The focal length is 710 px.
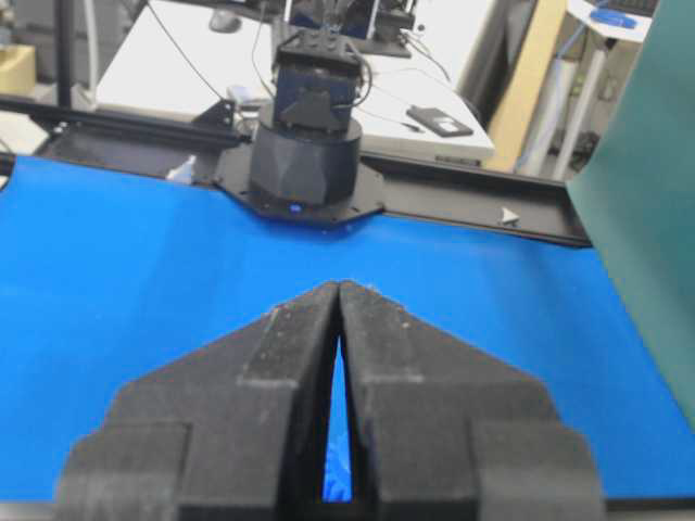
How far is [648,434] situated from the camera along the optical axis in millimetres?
571

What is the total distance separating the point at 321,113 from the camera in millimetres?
665

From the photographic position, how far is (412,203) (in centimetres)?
85.4

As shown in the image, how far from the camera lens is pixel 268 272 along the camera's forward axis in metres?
0.666

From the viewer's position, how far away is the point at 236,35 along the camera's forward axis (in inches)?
53.99

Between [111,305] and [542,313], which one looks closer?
[111,305]

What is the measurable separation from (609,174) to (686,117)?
0.141 m

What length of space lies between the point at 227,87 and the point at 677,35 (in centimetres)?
65.3

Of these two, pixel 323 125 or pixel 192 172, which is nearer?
pixel 323 125

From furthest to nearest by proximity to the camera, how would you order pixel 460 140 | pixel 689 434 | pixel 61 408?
pixel 460 140 → pixel 689 434 → pixel 61 408

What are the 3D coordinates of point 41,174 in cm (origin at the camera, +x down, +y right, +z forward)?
(-10.2, -31.7, 74.2)

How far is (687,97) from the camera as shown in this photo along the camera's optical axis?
21.59 inches

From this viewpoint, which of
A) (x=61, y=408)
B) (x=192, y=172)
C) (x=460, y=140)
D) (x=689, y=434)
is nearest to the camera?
(x=61, y=408)

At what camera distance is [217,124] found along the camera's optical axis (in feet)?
2.995

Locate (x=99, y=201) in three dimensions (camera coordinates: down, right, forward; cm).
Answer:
(-7.0, -24.8, 71.7)

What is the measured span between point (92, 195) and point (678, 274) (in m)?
0.554

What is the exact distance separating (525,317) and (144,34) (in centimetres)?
93.2

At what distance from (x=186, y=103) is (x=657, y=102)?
2.164 ft

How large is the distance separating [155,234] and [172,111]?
14.35 inches

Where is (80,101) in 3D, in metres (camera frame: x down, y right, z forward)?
(-0.233, -0.361, 0.970)

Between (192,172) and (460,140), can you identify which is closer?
(192,172)

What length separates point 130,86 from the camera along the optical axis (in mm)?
1042

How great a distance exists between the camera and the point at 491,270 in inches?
29.37
